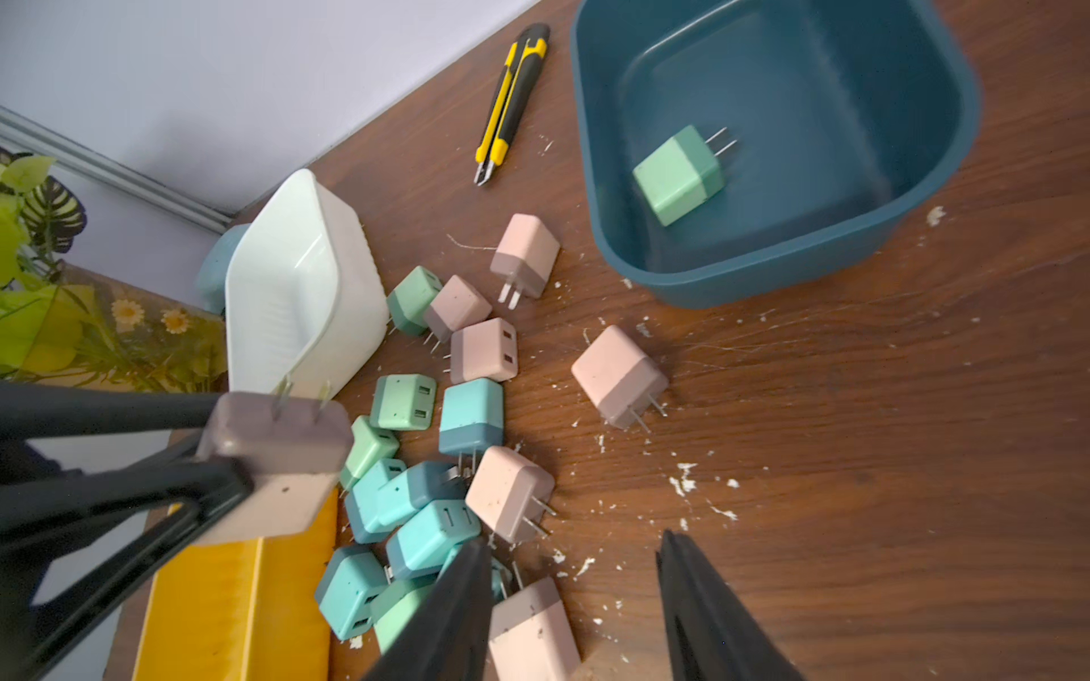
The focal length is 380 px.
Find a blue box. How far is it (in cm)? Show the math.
Location: (471, 421)
Opposite edges: (441, 416), (503, 416)
Span in pixels = 503 - 441 = 62 px
Physical span ≈ 4.9 cm
Depth = focal length * physical span / span in pixels = 380 * 4.9 / 62 = 30.0 cm
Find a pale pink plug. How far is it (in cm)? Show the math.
Location: (622, 381)
Opposite edges: (587, 348), (647, 408)
Span in pixels = sqrt((647 - 587)^2 + (408 - 348)^2) = 85 px
Physical span ≈ 5.1 cm
Depth = focal length * physical span / span in pixels = 380 * 5.1 / 85 = 22.8 cm
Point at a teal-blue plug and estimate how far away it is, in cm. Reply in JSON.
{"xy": [353, 583], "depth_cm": 28.6}
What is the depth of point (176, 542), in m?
0.124
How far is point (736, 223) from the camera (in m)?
0.249
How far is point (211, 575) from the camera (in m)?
0.371
